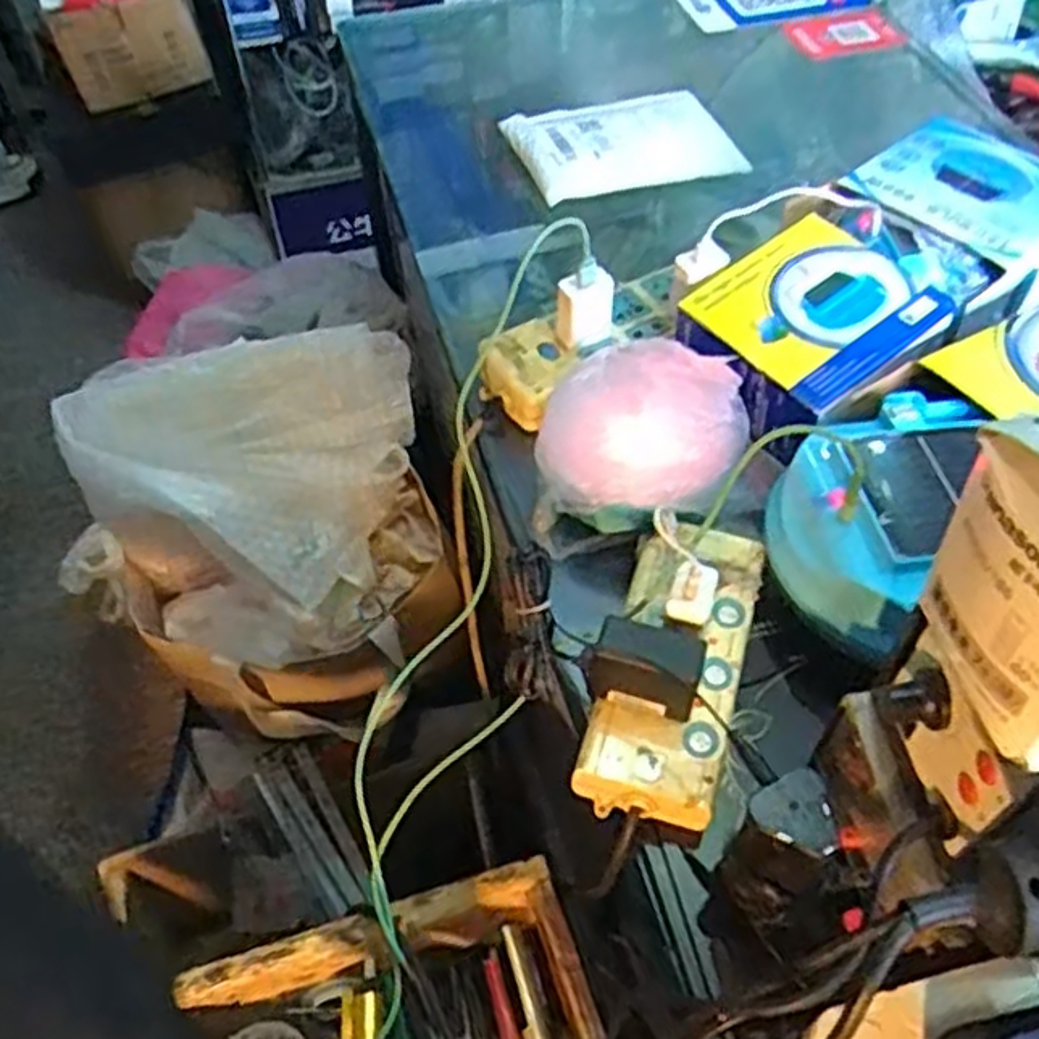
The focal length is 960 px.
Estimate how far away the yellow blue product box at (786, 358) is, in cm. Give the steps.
Endpoints: (701, 353), (851, 235)
Actual size ~ 12.8 cm
Size in the image = sqrt((851 - 701)**2 + (353 - 235)**2) = 191 px
Depth = focal length * actual size / size in the image = 960 * 12.8 / 191 = 64.3 cm
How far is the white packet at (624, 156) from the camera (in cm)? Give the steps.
Endpoints: (499, 123), (750, 170)
Actual size ~ 24.0 cm
Size in the image = sqrt((750 - 499)**2 + (170 - 123)**2) = 255 px
Depth = focal length * actual size / size in the image = 960 * 24.0 / 255 = 90.4 cm
